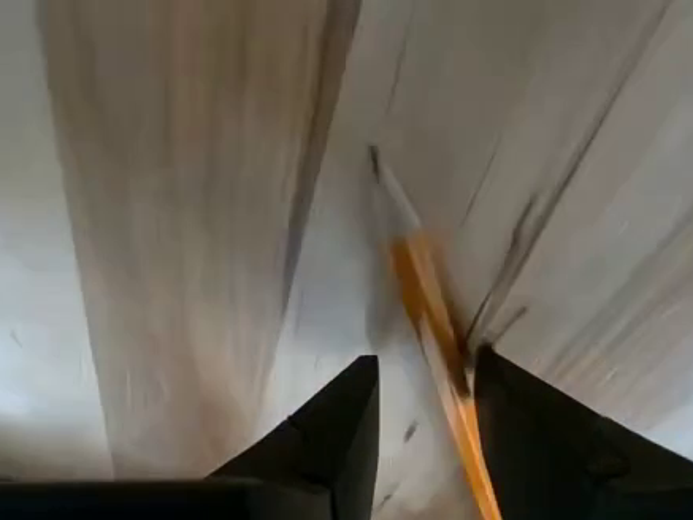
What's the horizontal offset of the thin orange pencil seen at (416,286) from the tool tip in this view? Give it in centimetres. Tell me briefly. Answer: About 0.5cm to the left.
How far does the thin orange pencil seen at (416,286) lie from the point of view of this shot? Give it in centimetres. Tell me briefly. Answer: Estimated at 9.4cm.
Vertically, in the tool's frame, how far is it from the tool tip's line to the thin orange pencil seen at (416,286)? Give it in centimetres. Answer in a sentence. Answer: Nudge it 2.3cm up.
